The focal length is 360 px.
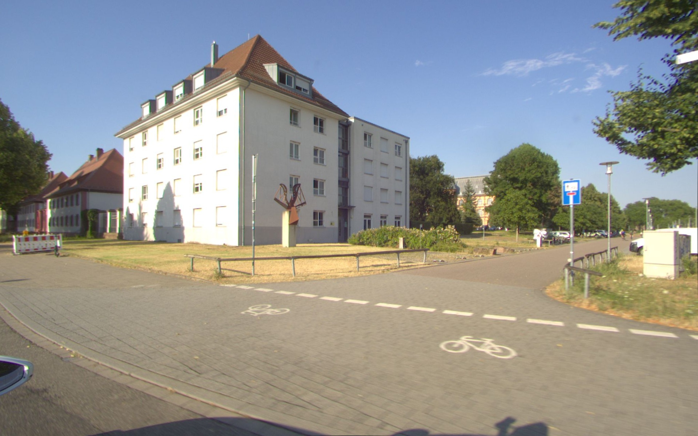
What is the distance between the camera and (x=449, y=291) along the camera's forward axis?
913 cm

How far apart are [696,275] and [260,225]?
23.7 metres

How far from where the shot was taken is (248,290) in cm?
889

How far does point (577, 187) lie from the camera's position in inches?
368

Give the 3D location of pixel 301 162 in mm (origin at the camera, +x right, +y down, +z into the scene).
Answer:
(-4051, -5015, 30154)

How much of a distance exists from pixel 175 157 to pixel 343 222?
54.5ft

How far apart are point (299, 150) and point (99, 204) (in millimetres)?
40808

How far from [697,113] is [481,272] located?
7677 mm

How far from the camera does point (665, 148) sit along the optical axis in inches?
335

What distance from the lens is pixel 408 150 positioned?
43331 mm

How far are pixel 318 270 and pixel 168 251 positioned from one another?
41.6 feet

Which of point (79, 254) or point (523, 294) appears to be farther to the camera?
point (79, 254)

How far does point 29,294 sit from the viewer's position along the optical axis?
8668mm

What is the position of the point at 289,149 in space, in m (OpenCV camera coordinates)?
(-4.87, -5.89, 29.22)

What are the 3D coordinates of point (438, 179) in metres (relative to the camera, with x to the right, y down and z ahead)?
(18.19, -8.77, 72.59)

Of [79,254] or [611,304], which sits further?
[79,254]

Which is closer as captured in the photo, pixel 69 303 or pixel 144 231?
pixel 69 303

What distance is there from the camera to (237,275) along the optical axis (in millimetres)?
11135

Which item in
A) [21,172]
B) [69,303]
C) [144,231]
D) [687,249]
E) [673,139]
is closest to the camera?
[69,303]

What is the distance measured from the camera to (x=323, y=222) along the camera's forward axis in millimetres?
32480

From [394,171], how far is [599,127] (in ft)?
105

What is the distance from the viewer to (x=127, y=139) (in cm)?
4080

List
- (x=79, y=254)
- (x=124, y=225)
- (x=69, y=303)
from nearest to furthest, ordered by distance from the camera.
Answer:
1. (x=69, y=303)
2. (x=79, y=254)
3. (x=124, y=225)
